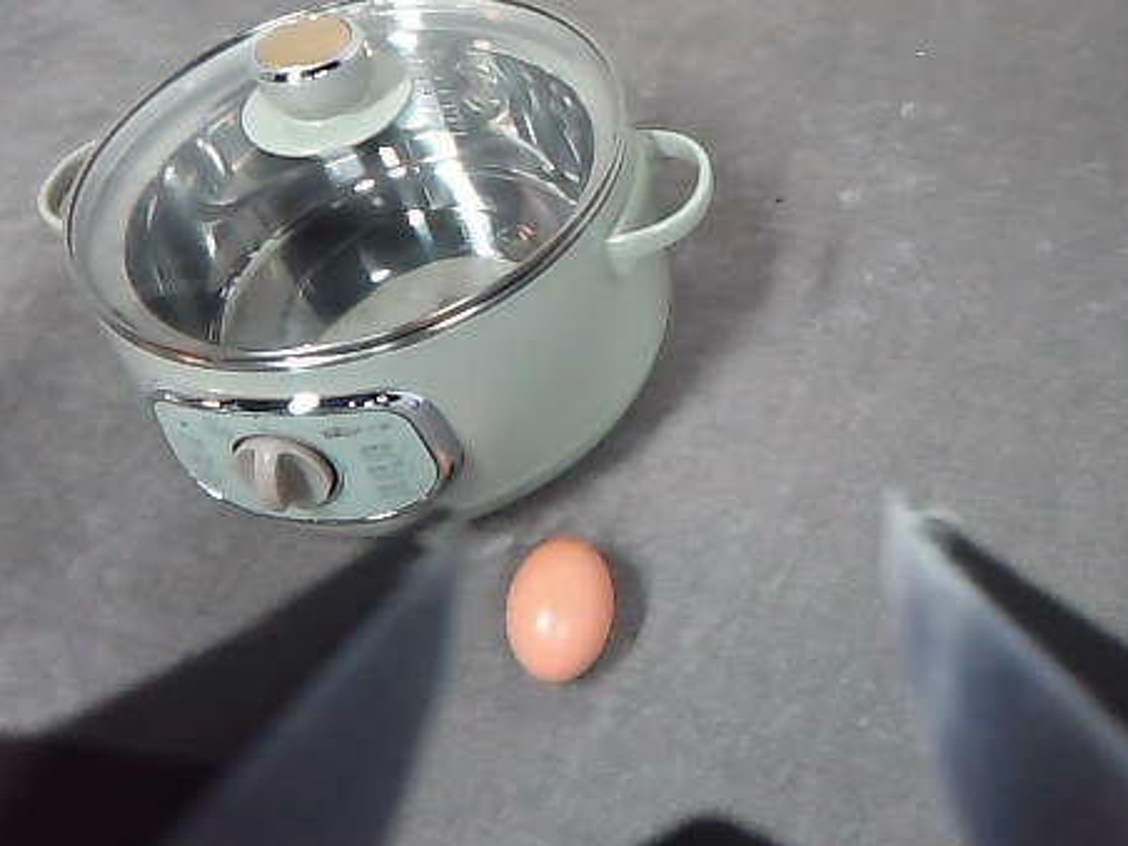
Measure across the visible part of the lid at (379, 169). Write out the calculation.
Actual size ≈ 23.5 cm
Edge pixels: (73, 251), (620, 105)
Apparent size = √((620 - 73)² + (251 - 105)²) = 566 px
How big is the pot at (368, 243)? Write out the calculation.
Actual size ≈ 21.9 cm
Edge pixels: (144, 398), (626, 125)
Apparent size = √((626 - 144)² + (398 - 125)²) = 554 px
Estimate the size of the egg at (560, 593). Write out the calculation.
Actual size ≈ 5.6 cm
Edge pixels: (560, 537), (560, 680)
Apparent size = 680 - 537 = 143 px
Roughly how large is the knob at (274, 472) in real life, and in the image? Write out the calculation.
Actual size ≈ 3.8 cm
Edge pixels: (238, 472), (335, 472)
Apparent size = 335 - 238 = 97 px
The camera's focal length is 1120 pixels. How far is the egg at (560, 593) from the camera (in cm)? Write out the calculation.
Distance = focal length · actual size / apparent size = 1120 · 5.6 / 143 = 43.9 cm
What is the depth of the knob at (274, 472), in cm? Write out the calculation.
Distance = focal length · actual size / apparent size = 1120 · 3.8 / 97 = 43.9 cm
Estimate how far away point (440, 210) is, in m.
0.572
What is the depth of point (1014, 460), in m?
0.499
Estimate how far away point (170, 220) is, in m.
0.511
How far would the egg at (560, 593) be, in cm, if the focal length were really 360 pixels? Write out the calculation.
Distance = focal length · actual size / apparent size = 360 · 5.6 / 143 = 14.1 cm
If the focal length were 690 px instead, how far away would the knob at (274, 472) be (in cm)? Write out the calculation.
Distance = focal length · actual size / apparent size = 690 · 3.8 / 97 = 27.0 cm
